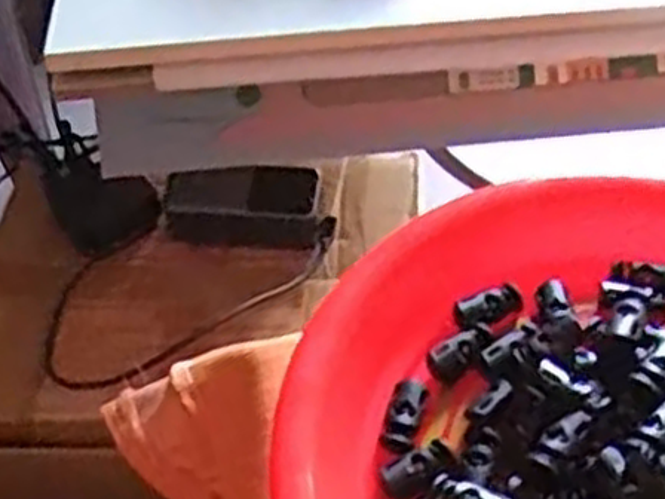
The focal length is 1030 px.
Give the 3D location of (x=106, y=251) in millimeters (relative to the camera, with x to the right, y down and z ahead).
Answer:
(-192, 2, 872)

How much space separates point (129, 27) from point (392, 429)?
0.285 metres

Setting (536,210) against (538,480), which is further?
(536,210)

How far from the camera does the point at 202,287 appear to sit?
2.789ft

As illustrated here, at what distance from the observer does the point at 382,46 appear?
0.557 metres

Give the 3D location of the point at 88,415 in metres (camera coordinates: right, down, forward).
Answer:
(-0.188, 0.127, 0.793)

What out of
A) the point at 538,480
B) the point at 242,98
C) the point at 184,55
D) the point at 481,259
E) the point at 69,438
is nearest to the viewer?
the point at 538,480

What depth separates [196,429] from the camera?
17.59 inches

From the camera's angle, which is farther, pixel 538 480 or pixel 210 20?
pixel 210 20

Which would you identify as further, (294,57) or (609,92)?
(609,92)

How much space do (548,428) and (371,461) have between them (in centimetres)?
6.3

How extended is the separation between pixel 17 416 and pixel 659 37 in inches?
20.85

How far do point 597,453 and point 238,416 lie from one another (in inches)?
5.92

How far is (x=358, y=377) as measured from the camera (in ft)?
1.274

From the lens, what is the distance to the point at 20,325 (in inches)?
32.27

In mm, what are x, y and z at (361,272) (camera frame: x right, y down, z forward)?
(11, 9, 410)

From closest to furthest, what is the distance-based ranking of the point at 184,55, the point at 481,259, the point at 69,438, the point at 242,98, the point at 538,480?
the point at 538,480 < the point at 481,259 < the point at 184,55 < the point at 242,98 < the point at 69,438

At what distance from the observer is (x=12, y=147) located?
3.298 feet

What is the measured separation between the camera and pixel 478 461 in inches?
14.52

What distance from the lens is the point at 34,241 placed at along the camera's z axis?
2.922ft

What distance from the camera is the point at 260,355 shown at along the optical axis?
1.411 feet

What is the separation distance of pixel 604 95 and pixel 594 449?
1.201 feet
